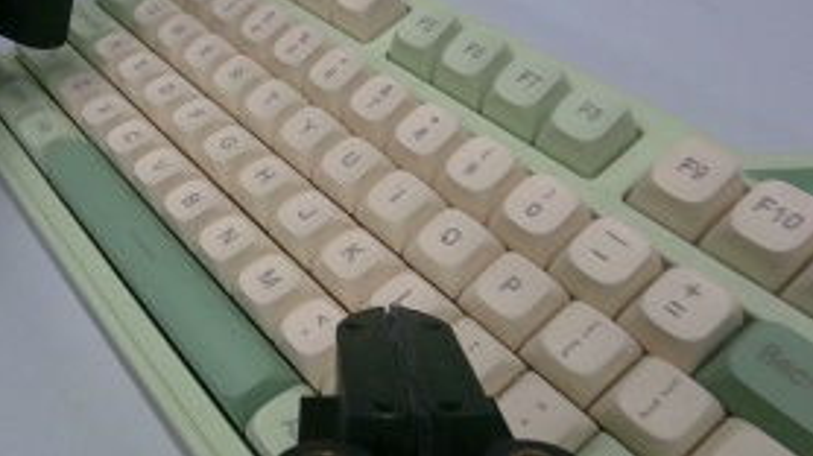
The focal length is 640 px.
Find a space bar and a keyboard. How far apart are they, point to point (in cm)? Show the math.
Space bar: at (241, 369), depth ≈ 14.5 cm
Keyboard: at (293, 150), depth ≈ 17.7 cm
Difference across the image ≈ 5.9 cm
Depth difference = 17.7 - 14.5 = 3.2 cm
Straight-line distance = √(difference across the image² + depth difference²) = √(5.9² + 3.2²) = 6.7 cm
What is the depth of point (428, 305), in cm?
14.2
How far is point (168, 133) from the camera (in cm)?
19.8
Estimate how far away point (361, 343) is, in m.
0.090
